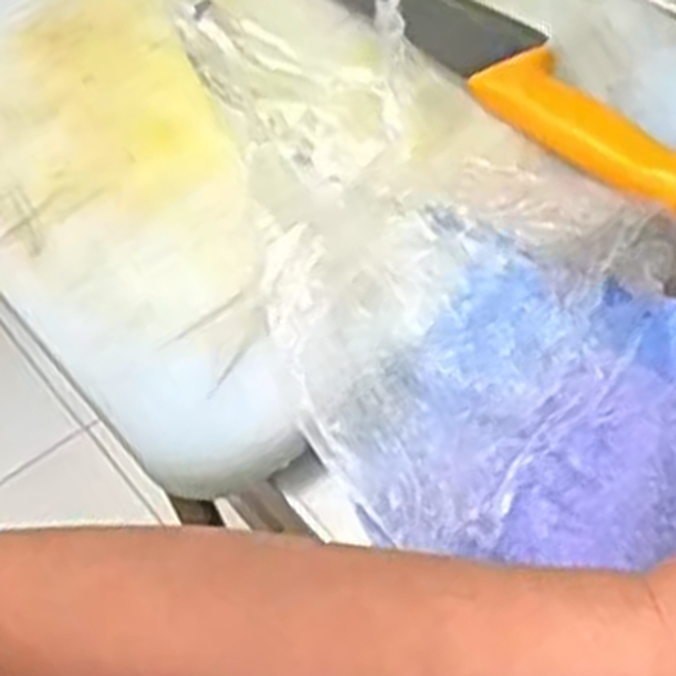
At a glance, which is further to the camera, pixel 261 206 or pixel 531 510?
pixel 261 206

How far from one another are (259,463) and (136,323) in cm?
8.9

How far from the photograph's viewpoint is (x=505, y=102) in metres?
0.622

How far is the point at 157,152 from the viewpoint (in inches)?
25.63

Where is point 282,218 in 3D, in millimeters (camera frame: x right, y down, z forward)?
(-25, -53, 593)

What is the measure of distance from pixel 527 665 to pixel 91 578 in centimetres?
11.5

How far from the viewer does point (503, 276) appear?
0.555 metres

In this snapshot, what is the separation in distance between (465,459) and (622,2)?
0.309 metres

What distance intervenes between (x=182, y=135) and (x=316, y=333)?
0.163 m

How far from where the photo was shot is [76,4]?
74.4 cm

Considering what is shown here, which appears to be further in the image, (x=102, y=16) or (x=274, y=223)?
(x=102, y=16)

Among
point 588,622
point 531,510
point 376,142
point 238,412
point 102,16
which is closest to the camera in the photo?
point 588,622

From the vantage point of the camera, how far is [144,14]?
2.396ft

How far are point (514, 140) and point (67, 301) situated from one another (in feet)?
0.717

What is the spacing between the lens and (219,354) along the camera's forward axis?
56.7cm

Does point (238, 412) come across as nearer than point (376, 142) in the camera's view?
Yes

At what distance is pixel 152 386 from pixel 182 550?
21.6 cm

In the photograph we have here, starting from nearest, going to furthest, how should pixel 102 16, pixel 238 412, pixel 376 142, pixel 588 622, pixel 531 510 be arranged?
pixel 588 622 < pixel 531 510 < pixel 238 412 < pixel 376 142 < pixel 102 16

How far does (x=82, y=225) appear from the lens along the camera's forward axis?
0.632 metres

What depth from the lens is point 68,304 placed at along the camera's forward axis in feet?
1.965

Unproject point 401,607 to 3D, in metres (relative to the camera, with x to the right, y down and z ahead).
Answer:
(0.016, 0.070, 0.337)

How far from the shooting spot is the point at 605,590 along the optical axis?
34.9 cm

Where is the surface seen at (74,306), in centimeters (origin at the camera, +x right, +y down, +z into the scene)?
(-11.7, -1.4, 59.9)
